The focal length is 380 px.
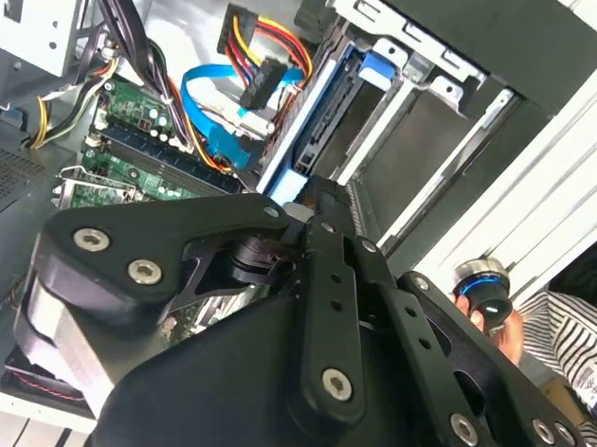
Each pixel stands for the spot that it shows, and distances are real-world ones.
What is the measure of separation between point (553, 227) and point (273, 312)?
44.8 centimetres

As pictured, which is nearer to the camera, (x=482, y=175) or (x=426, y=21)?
(x=426, y=21)

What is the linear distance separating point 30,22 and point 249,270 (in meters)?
0.163

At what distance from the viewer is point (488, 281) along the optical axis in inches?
16.87

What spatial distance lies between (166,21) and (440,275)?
397mm

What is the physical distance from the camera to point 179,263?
77 millimetres

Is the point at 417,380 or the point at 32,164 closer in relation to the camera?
the point at 417,380

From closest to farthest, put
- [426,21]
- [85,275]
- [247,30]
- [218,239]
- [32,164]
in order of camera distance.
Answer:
[85,275], [218,239], [426,21], [247,30], [32,164]

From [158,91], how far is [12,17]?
11.0 cm

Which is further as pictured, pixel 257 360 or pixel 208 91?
pixel 208 91

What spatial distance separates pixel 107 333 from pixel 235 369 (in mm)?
24

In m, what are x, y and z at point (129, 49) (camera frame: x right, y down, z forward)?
(-0.105, -0.108, 0.230)

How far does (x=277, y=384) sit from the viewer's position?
0.067 meters

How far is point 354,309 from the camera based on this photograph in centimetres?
8.4

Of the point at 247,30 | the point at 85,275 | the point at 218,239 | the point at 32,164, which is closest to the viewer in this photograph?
the point at 85,275

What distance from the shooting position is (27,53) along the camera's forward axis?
6.95 inches

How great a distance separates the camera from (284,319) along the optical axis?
0.082m

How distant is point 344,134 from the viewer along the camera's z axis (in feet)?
0.682

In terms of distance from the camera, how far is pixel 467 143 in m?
0.194

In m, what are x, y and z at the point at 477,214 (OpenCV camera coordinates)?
(0.197, -0.010, 0.414)

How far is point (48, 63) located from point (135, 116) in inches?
6.45

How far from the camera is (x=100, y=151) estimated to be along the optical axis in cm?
34.0

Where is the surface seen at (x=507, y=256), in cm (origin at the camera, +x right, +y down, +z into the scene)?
(24.7, 3.9, 44.2)
